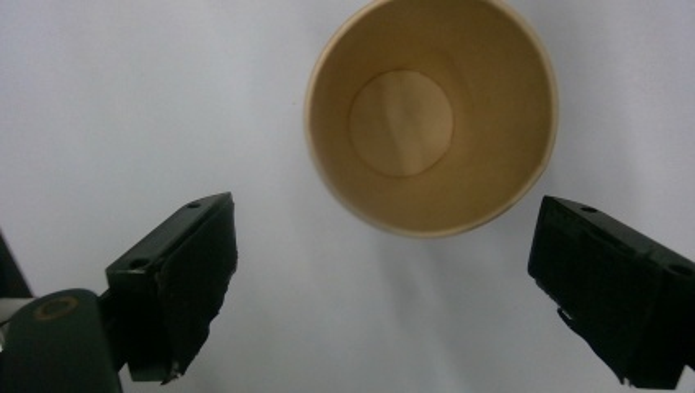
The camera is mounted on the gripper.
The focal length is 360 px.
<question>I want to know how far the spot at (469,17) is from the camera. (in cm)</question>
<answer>10.9 cm.</answer>
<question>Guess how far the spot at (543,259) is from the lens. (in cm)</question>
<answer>8.4 cm.</answer>
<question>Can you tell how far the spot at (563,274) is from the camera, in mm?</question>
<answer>79 mm.</answer>
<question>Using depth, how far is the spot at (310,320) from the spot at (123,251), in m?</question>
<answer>0.115 m.</answer>
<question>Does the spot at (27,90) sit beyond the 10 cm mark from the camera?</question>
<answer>Yes.</answer>
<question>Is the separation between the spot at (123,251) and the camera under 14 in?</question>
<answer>Yes.</answer>
